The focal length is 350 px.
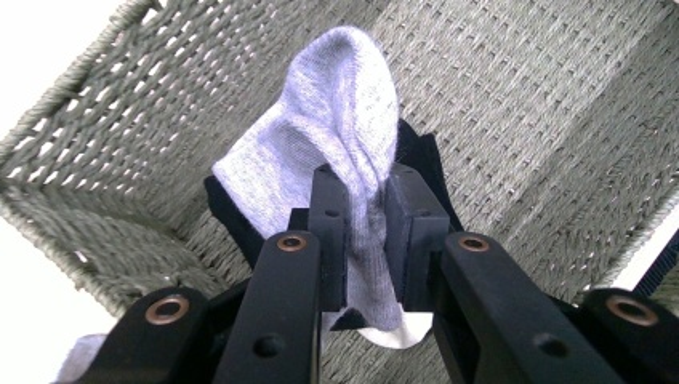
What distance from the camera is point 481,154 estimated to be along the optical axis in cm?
25.6

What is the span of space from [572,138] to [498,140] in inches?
2.11

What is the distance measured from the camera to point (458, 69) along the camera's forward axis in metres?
0.263

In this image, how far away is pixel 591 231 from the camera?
220 mm

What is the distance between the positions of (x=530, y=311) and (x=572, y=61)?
0.910 feet

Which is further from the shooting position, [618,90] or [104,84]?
[618,90]

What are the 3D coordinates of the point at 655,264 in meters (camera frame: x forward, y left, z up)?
(0.241, -0.221, -0.051)

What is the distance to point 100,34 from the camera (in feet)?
0.506

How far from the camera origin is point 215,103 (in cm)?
25.4

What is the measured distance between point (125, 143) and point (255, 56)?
108 millimetres

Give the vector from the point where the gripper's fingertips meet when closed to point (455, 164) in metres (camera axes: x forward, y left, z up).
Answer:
(0.144, -0.076, 0.023)

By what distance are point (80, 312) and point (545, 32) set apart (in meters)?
0.412

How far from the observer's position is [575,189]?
250 millimetres

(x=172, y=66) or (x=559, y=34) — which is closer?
(x=172, y=66)

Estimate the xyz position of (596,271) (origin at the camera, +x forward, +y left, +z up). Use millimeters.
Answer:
(188, -140, -43)

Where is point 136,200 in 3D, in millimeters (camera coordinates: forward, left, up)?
(251, 147, -6)

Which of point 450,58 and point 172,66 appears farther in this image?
point 450,58

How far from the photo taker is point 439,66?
26.4 cm

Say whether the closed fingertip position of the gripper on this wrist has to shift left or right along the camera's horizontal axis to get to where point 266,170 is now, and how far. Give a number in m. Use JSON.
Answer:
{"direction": "left", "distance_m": 0.041}

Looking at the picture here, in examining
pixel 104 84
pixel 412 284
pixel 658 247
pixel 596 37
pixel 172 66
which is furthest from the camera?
pixel 596 37

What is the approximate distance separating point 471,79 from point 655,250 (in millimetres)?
176

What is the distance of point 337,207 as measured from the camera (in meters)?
0.089

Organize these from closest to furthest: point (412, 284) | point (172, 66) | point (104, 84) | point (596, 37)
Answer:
point (412, 284)
point (104, 84)
point (172, 66)
point (596, 37)

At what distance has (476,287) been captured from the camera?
62mm

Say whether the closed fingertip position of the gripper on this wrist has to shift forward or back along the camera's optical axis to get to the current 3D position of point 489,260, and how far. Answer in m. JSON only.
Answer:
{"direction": "back", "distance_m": 0.041}

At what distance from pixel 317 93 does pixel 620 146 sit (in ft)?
0.812

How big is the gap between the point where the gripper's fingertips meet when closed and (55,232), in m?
0.143
